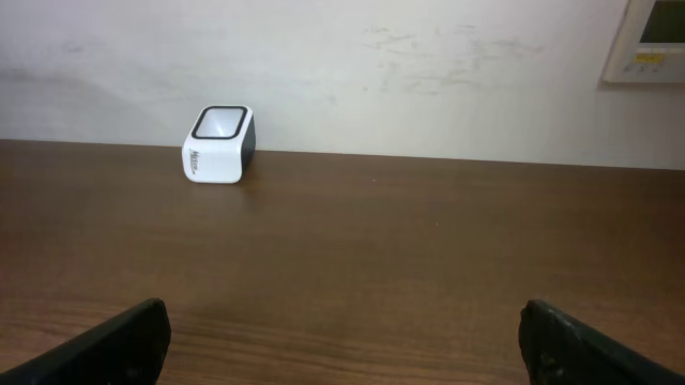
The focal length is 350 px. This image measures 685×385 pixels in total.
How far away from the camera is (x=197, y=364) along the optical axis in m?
0.27

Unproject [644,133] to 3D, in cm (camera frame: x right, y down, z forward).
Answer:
(50.8, -9.7, 57.1)

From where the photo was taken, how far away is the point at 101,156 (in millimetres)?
624

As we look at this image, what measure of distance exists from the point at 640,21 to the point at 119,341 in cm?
70.0

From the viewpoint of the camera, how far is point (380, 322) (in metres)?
0.30

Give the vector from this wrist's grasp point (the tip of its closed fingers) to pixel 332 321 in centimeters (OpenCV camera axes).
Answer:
(-0.6, 7.9, 20.9)

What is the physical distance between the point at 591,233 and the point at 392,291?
276 mm

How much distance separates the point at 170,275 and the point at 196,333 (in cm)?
8.7

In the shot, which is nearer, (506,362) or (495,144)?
(506,362)

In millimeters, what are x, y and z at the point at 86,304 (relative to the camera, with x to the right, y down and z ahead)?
(-236, 105, 320)

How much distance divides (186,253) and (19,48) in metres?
0.56

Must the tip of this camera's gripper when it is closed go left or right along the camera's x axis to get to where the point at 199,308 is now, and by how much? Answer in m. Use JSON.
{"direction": "left", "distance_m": 0.128}

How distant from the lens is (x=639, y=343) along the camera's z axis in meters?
0.29

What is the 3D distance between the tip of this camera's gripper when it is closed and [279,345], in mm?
213

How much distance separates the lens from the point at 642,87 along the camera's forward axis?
1.773 ft

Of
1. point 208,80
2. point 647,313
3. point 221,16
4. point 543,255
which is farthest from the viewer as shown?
point 208,80

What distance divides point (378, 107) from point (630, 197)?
1.319ft

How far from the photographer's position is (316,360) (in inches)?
10.62

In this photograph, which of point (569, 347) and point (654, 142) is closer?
point (569, 347)

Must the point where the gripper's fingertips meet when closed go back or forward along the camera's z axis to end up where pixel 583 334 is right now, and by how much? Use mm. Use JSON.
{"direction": "back", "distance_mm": 23}

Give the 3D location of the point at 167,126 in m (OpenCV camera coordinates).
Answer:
(-0.325, -0.122, 0.654)

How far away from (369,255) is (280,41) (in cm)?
38.2

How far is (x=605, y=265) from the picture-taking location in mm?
370

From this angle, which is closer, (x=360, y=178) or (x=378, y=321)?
(x=378, y=321)

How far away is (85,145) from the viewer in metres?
0.67

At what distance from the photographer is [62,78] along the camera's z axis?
630 mm

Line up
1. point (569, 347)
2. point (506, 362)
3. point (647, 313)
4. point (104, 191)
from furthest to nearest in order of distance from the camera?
point (104, 191), point (647, 313), point (506, 362), point (569, 347)
